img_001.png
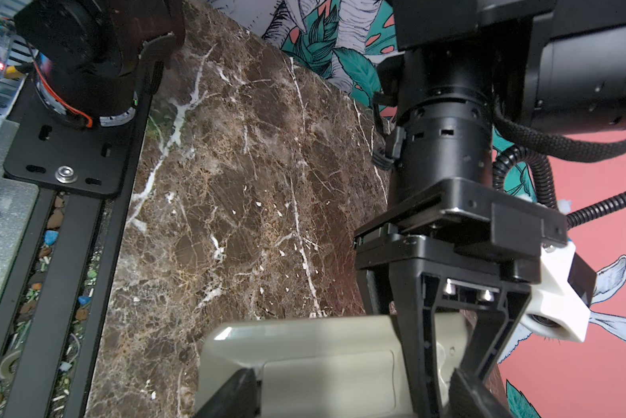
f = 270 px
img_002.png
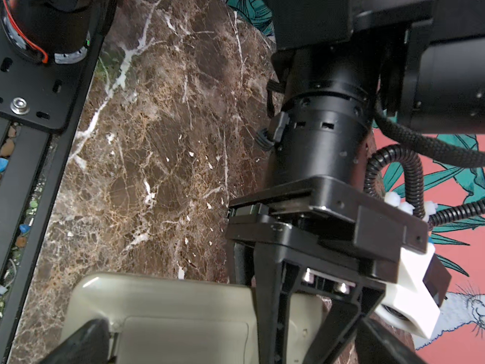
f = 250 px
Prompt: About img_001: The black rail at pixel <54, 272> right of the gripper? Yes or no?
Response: no

